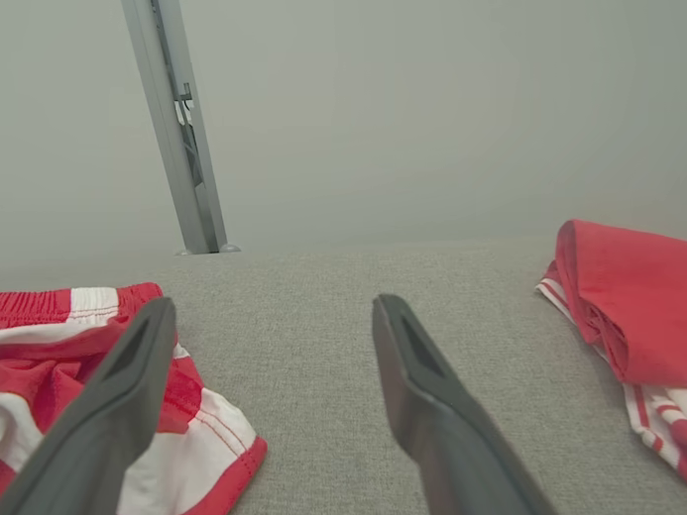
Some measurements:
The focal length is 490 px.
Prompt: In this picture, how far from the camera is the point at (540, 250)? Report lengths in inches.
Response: 17.2

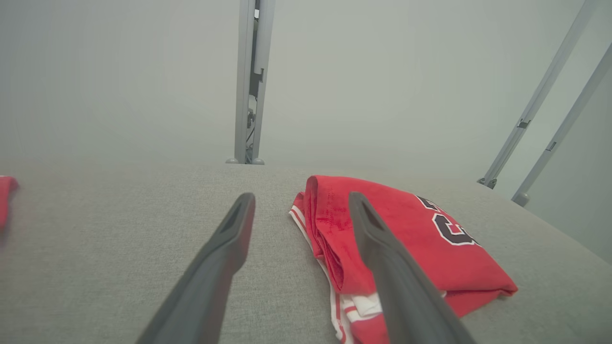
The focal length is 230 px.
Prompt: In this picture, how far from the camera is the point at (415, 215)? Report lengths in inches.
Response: 10.2

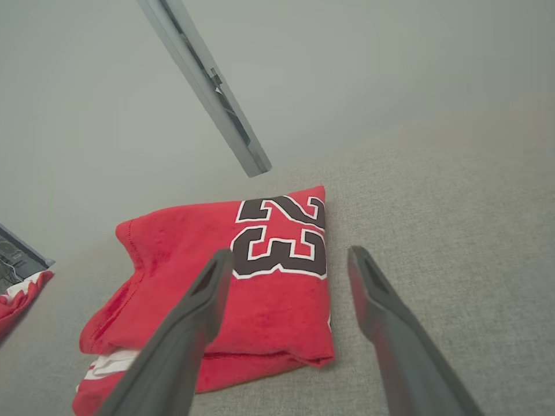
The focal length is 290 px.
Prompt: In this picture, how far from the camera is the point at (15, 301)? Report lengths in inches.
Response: 17.0

